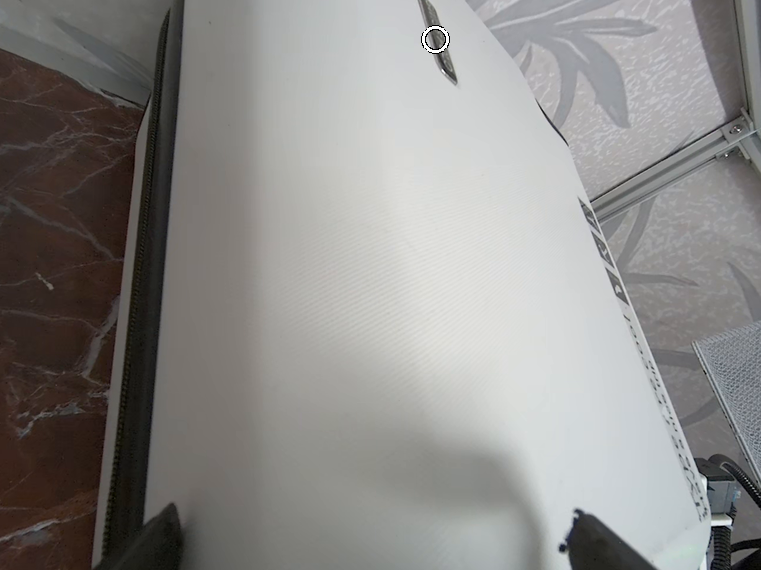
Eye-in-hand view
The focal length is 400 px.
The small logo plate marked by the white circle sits 19 cm from the gripper's fingertips.
